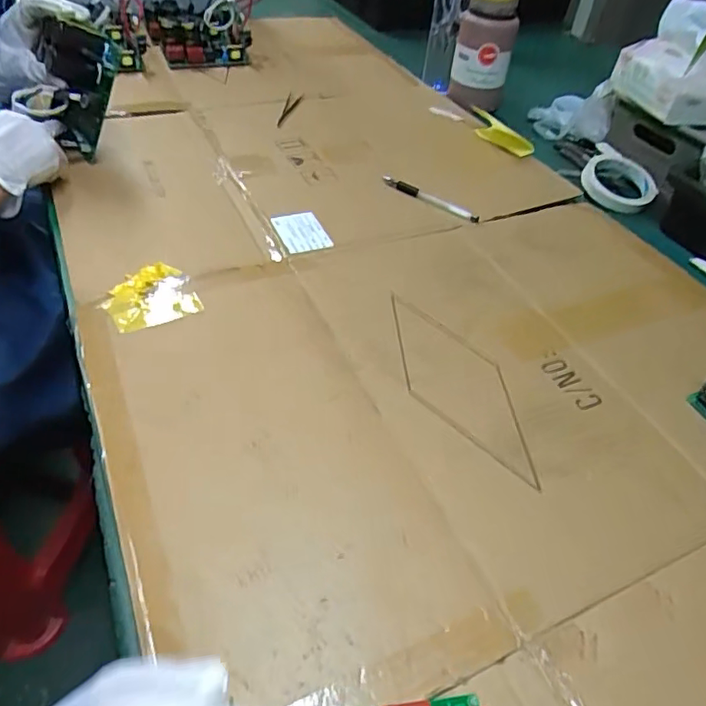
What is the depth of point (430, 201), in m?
0.688
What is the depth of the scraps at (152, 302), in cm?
51.1
